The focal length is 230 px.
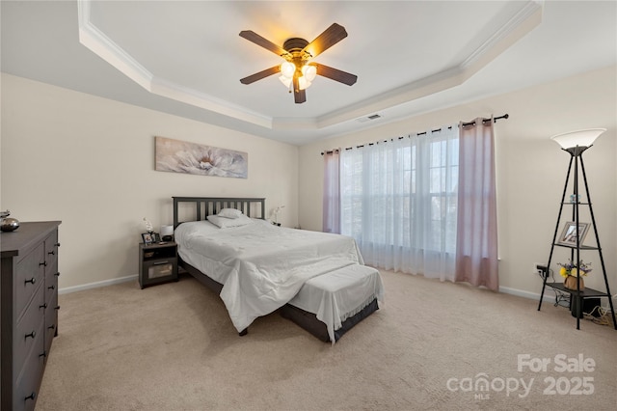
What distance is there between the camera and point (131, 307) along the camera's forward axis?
2.48 metres

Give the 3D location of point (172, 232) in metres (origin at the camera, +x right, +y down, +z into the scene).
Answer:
(-2.02, 0.39, 3.38)

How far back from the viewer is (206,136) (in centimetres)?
403

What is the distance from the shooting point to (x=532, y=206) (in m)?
2.76

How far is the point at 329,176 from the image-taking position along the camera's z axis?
15.8ft

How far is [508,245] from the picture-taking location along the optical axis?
2.92m

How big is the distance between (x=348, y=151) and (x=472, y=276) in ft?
9.50

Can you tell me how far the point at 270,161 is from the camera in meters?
5.06

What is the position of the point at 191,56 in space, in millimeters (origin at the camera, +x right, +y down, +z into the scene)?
(-1283, -1632, 2498)

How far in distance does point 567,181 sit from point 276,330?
11.0 ft

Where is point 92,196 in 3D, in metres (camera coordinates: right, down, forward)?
(-2.84, -0.12, 3.00)

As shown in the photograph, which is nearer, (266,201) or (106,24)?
(106,24)

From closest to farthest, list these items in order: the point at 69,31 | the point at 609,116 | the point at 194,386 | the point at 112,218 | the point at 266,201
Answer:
1. the point at 194,386
2. the point at 69,31
3. the point at 609,116
4. the point at 112,218
5. the point at 266,201

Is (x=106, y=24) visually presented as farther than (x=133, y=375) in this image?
Yes

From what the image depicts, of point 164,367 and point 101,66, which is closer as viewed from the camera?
point 164,367

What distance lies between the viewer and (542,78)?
2.57m

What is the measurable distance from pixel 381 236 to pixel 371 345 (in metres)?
2.46

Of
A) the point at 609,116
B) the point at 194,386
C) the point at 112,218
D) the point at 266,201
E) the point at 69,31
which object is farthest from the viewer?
the point at 266,201

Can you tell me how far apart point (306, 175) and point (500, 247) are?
3786mm

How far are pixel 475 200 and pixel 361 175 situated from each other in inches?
74.7

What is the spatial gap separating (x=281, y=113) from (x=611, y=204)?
171 inches

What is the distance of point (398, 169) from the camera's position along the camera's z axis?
151 inches

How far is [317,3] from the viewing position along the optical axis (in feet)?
6.00
